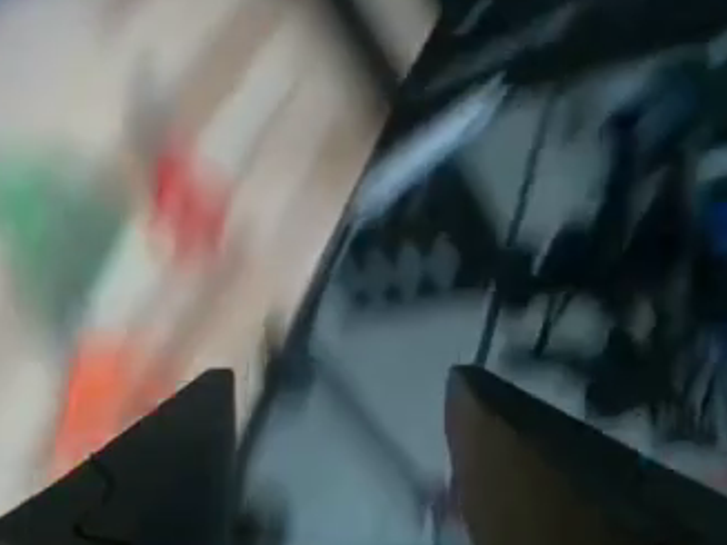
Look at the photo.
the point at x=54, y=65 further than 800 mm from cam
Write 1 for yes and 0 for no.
0
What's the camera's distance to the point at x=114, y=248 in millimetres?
409 mm.
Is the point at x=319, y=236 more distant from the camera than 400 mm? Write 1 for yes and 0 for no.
1
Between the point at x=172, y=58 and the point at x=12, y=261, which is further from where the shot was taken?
The point at x=172, y=58.
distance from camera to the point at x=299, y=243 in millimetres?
553 mm.
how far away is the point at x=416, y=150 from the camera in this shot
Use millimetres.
649 mm.
